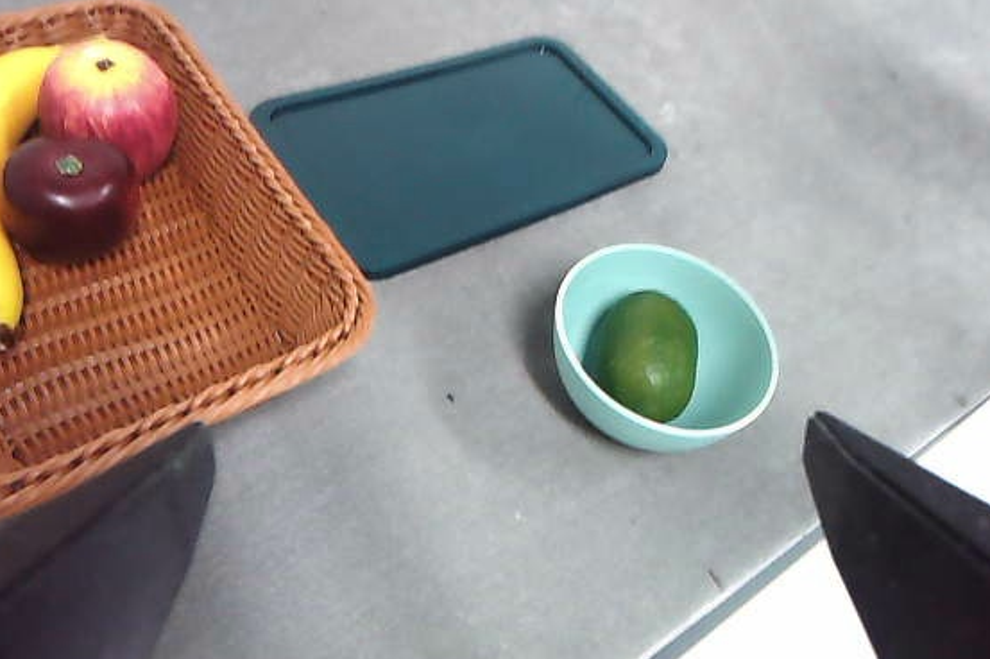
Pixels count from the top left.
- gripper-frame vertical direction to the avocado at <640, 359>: down
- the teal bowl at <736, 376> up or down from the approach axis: down
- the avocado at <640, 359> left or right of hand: right
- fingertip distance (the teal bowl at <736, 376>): 0.343 m
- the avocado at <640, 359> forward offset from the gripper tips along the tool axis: 0.268 m
